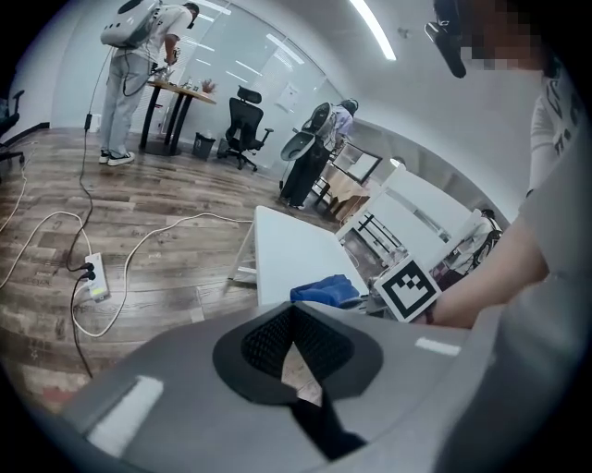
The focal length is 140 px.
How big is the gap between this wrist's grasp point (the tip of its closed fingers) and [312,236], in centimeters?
41.8

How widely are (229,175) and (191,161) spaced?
1.703 ft

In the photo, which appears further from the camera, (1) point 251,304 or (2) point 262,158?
(2) point 262,158

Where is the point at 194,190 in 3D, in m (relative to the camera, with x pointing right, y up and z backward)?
(-0.825, 0.366, -1.026)

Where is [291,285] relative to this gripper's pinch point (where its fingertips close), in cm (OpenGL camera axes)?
(-0.7, -5.9, -18.2)

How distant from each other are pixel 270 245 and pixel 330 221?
217.4 centimetres

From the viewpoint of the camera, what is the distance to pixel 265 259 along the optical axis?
1.006 feet

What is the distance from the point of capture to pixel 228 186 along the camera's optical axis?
54.84 inches

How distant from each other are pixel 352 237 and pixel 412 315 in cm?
249.2

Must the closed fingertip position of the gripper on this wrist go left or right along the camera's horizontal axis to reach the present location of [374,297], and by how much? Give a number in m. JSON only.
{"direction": "right", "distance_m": 0.109}

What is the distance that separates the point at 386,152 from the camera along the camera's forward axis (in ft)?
11.34

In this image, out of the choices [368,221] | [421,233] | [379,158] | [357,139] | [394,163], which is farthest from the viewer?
[357,139]

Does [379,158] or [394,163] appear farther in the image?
[394,163]

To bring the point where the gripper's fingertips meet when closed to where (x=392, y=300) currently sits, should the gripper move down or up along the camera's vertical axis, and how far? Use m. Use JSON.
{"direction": "down", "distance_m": 0.026}

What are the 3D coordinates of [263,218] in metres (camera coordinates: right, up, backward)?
(-0.089, 0.047, -0.429)

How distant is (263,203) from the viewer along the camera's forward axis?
151.5 cm

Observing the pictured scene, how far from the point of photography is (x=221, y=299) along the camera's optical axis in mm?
570

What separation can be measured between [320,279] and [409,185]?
1.580 feet

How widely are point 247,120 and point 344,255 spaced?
1.97 meters

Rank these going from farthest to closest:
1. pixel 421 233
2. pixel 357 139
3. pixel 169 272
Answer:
pixel 357 139
pixel 169 272
pixel 421 233

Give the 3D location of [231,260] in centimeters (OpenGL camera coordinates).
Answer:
(-34.6, -15.4, -76.5)

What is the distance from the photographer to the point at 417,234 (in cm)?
36.5

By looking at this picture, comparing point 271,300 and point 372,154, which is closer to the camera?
point 271,300

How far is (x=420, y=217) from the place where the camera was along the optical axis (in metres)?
0.38

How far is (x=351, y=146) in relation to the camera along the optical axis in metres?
2.03

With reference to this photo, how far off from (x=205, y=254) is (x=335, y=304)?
0.71 meters

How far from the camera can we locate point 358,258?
183.9cm
